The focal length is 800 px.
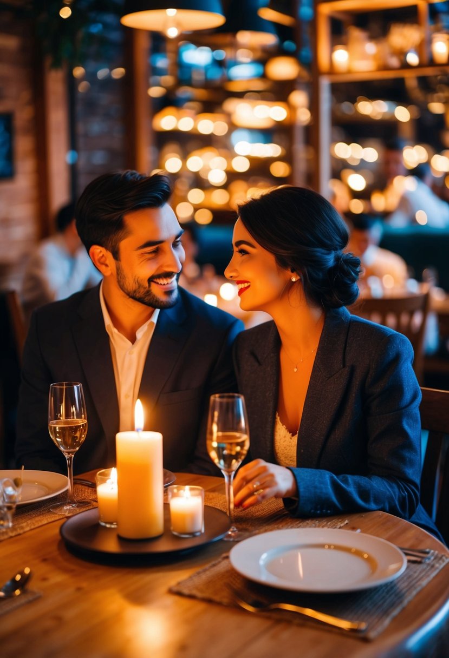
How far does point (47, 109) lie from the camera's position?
5594 mm

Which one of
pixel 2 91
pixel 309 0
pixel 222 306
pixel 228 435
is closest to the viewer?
pixel 228 435

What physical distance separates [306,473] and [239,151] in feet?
23.6

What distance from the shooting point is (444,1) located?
503 centimetres

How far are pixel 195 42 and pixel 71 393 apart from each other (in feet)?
18.1

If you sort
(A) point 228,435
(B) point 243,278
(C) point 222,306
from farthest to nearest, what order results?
(C) point 222,306, (B) point 243,278, (A) point 228,435

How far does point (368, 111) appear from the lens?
361 inches

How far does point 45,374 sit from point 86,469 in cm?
28

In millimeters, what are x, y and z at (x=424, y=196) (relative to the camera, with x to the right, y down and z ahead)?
(1742, -1159, 6973)

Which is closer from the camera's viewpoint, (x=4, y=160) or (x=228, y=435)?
(x=228, y=435)

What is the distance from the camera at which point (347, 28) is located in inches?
218

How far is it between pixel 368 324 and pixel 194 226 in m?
3.75

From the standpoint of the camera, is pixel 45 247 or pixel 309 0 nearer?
pixel 45 247

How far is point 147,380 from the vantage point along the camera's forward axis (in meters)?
2.13

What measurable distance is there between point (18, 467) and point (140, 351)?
0.45 meters

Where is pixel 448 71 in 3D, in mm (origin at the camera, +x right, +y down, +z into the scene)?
(1428, -1644, 5105)

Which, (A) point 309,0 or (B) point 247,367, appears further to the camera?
(A) point 309,0

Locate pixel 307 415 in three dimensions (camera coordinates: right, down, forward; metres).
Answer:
(0.19, 0.20, 1.86)

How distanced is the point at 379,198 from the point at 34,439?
282 inches

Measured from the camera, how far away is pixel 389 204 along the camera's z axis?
7.88 metres

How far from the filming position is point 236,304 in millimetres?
4227

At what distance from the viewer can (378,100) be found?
9.41 m

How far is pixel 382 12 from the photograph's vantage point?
8883 millimetres
